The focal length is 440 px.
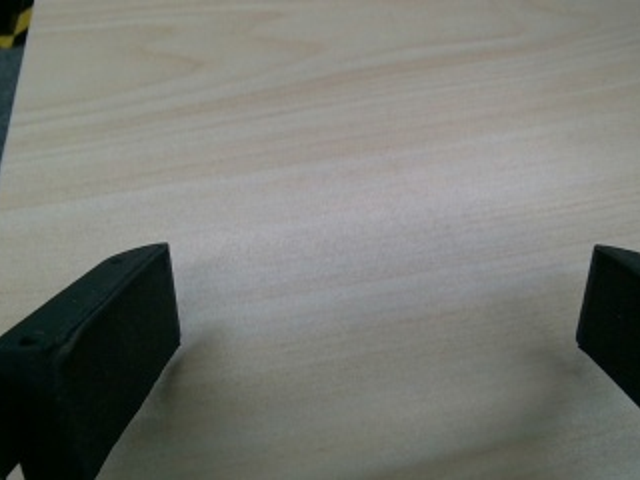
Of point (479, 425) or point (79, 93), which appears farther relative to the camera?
point (79, 93)

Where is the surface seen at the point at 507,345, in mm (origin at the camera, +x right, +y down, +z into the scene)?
(60, 34, 137)

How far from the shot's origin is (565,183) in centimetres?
16.6

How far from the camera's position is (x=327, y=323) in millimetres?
143

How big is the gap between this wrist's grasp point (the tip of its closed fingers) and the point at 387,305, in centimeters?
3.6

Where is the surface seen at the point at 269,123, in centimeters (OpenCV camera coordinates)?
(-2.1, -4.9, 18.4)

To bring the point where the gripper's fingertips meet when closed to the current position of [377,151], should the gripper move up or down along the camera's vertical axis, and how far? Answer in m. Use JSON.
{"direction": "up", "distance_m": 0.044}

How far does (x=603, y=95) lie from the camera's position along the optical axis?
192mm

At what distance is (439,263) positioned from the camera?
0.151m

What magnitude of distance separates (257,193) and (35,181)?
0.288ft

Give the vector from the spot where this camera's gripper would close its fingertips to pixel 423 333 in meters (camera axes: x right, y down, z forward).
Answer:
(0.019, 0.023, 0.027)

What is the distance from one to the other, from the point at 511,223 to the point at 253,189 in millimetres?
98

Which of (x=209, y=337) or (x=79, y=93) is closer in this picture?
(x=209, y=337)

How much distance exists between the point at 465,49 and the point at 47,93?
0.639ft

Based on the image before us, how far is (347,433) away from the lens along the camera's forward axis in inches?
4.99

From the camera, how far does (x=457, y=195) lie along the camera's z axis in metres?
0.164

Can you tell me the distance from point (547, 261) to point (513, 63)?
0.108 m

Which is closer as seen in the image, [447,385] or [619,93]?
[447,385]

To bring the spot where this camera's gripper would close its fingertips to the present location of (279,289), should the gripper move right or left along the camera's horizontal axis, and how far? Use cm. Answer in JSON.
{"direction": "left", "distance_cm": 2.9}

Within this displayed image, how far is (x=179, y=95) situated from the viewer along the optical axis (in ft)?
0.636

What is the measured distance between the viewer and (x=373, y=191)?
0.550 feet

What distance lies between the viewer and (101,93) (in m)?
0.197

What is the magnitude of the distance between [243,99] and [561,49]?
6.17 inches

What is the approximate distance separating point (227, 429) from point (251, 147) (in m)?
0.106

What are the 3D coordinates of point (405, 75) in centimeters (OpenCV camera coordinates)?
(4.0, -7.7, 20.0)
